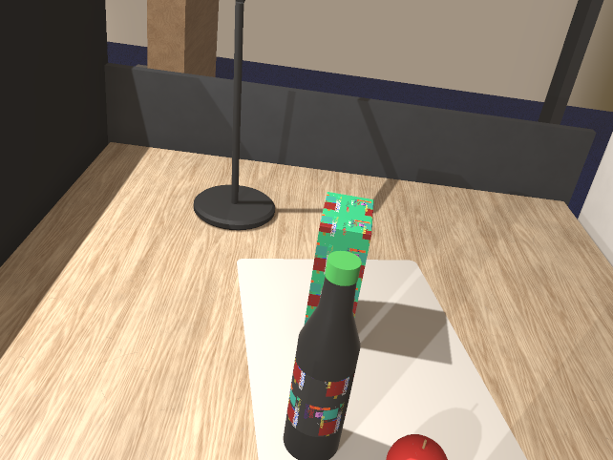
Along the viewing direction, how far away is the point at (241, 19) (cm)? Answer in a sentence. Its depth is about 81.5 centimetres.
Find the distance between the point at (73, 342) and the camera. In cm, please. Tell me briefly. Looks like 71.7 centimetres.
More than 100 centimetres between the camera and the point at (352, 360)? no
